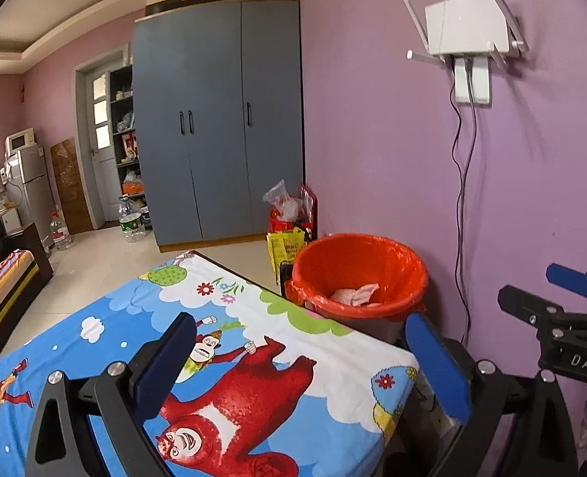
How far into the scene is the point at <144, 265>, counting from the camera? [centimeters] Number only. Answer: 176
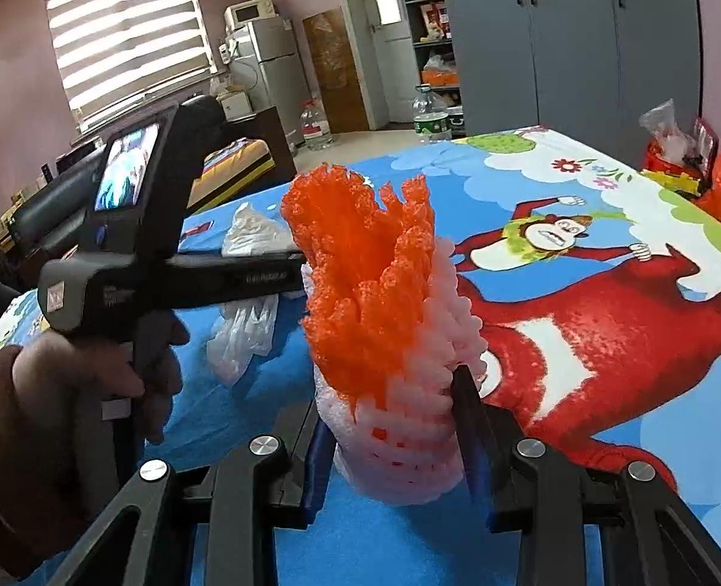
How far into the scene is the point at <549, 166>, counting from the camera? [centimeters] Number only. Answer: 38
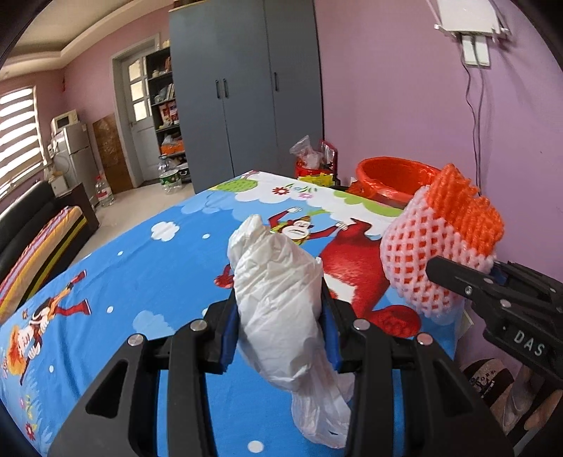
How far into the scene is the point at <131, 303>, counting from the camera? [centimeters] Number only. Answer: 24
